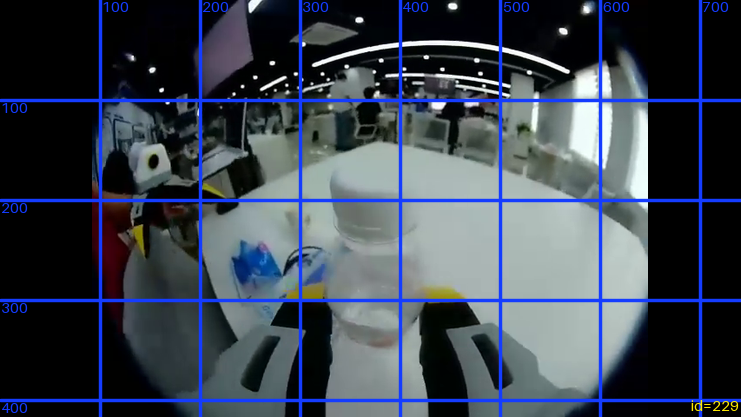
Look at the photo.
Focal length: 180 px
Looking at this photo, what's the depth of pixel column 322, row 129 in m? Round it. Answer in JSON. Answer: {"value_m": 4.5}
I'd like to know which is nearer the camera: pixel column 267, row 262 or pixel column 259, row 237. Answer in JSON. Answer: {"value": "pixel column 267, row 262"}
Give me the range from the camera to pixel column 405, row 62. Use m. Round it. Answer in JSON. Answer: {"value_m": 4.3}
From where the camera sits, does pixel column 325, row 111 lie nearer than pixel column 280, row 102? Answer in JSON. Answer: {"value": false}
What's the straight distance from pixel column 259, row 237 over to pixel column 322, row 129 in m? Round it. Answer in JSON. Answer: {"value_m": 4.8}
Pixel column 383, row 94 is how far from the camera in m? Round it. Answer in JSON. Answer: {"value_m": 3.2}
